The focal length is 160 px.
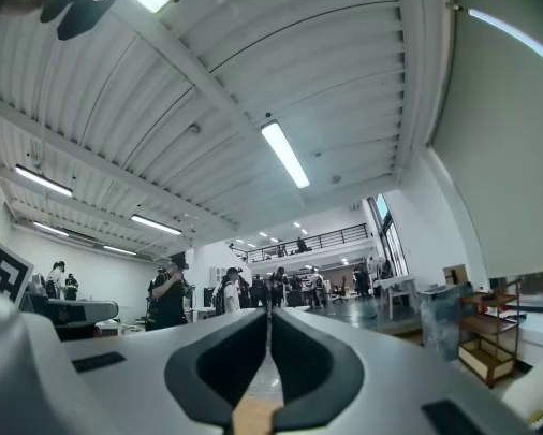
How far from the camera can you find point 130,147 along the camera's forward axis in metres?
1.639

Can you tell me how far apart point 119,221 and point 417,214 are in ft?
20.010

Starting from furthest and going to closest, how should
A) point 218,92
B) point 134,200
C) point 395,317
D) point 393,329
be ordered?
point 134,200, point 395,317, point 393,329, point 218,92

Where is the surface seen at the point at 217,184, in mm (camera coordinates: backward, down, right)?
(-2612, -561, -897)

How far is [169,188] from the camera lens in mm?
2500

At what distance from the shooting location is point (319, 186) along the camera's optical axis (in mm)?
2969

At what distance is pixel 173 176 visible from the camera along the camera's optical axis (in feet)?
7.482

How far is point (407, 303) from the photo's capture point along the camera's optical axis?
269.2 centimetres

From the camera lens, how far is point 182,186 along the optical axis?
251.3 cm

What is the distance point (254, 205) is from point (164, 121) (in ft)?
7.324

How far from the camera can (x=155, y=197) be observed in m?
2.406

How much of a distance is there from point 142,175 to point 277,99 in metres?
2.219

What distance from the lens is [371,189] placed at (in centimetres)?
284.1

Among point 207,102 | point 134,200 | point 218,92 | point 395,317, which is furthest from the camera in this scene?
point 134,200

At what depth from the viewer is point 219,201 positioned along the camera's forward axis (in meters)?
3.081

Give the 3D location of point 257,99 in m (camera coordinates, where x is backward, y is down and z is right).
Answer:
(-1.478, -1.211, -0.142)

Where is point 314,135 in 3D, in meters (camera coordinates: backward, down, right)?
(-1.960, -1.052, 0.556)

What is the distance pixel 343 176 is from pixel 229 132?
6.750 ft

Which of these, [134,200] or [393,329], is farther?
[134,200]

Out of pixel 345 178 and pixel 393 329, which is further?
pixel 345 178

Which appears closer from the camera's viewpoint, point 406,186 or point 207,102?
point 207,102

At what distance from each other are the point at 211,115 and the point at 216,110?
0.082 metres

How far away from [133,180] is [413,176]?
4327 millimetres
